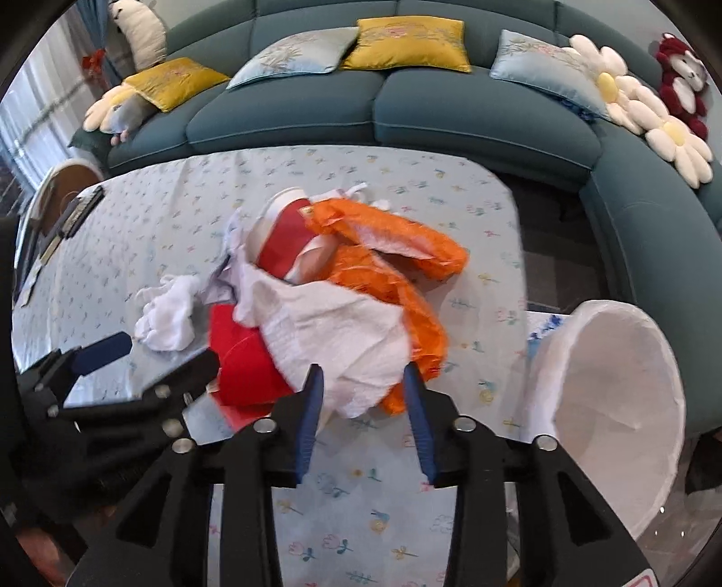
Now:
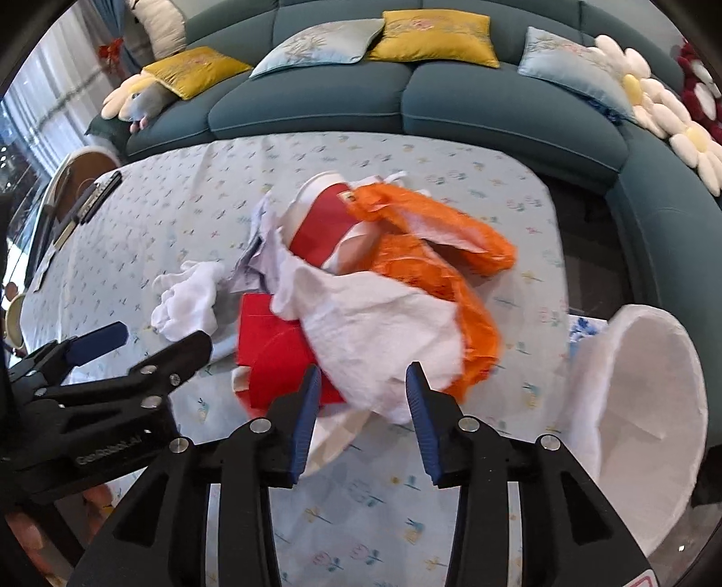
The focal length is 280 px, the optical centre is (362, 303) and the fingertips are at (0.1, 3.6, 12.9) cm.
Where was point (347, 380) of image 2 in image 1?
[298, 378]
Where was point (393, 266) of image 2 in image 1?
[345, 275]
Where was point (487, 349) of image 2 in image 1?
[433, 348]
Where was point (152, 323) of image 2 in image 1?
[136, 334]
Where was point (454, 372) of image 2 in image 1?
[402, 371]
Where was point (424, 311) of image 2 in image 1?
[372, 315]
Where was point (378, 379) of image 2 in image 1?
[327, 377]
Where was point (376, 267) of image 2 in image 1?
[333, 276]
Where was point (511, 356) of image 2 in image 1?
[465, 355]
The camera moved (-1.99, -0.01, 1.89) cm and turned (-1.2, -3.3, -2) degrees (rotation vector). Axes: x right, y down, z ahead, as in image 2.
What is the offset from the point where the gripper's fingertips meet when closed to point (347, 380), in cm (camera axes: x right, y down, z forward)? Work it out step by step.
In image 1: (298, 378)
Lens distortion: too large to triangulate
Estimated depth ≈ 12.9 cm
Right of the camera = (x - centre x) · depth / focal length = (347 - 362) · 12.9 / 280 = -0.7 cm
Down from the camera = (y - centre y) · depth / focal length = (380 - 303) · 12.9 / 280 = 3.5 cm
Offset = (right, down, depth) - fingertips = (-0.7, 3.5, 12.9) - (0.1, 3.6, 12.9) = (-0.8, -0.1, 0.0) cm
If I closed now, would that point be between the fingertips? yes
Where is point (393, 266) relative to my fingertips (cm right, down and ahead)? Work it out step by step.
In image 1: (345, 275)
Lens distortion: small
Without the rotation = (345, 275) rotated by (1.2, 3.3, 2) degrees = (362, 269)
Parallax in x = 362 - 393 = -31 px
Pixels from centre = 362 - 362 = 0 px
Depth = (focal length · move right - pixels from centre · move ahead) / parallax = (280 · (-1.99) - 0 · 1.89) / (-31) = (-557.2 - 0) / (-31) = -557.2 / (-31) = 18.0 cm
Right of the camera = (x - centre x) · depth / focal length = (393 - 362) · 18.0 / 280 = 2.0 cm
Down from the camera = (y - centre y) · depth / focal length = (266 - 303) · 18.0 / 280 = -2.4 cm
Offset = (right, down, depth) - fingertips = (2.0, -2.4, 18.0) - (0.1, 3.6, 12.9) = (1.9, -6.0, 5.1) cm
If I closed now, would that point be between the fingertips? no
